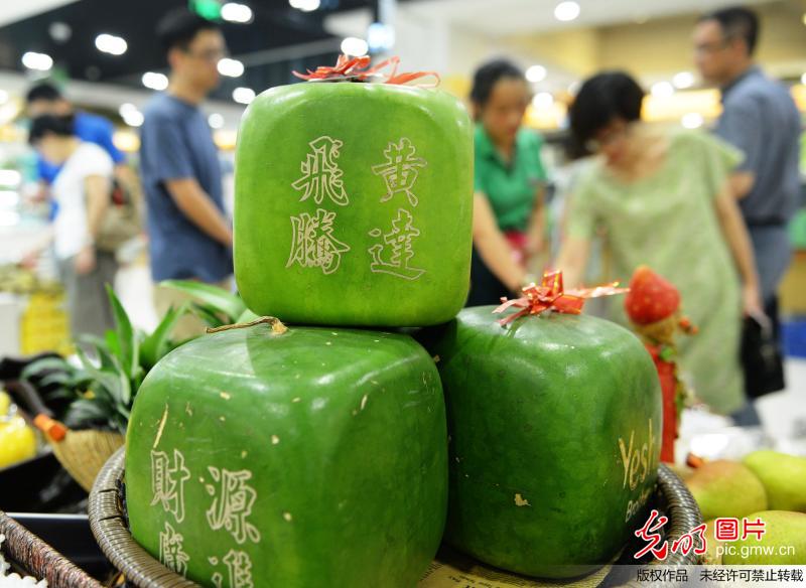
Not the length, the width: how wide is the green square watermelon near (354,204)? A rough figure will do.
Roughly 20 cm.
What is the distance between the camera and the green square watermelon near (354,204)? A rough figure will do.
Roughly 79 cm.
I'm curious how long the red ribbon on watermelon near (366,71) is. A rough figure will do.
Roughly 12 cm.
